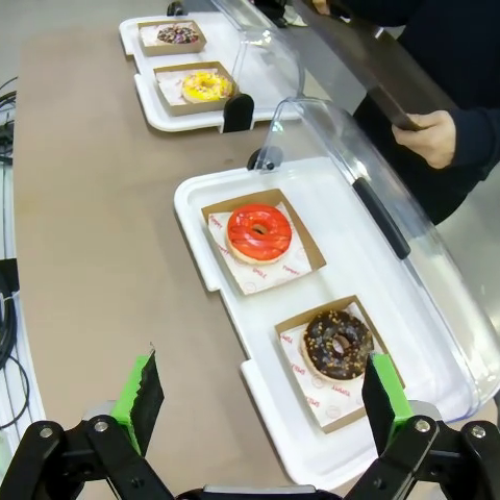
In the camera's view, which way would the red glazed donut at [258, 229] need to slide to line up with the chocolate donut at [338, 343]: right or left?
Right
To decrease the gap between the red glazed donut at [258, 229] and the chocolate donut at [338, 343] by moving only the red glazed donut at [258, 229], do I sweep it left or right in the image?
Right
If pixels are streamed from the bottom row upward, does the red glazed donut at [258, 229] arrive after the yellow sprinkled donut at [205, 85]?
No
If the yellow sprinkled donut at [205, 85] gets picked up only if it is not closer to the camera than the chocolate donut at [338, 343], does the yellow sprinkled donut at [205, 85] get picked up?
Yes
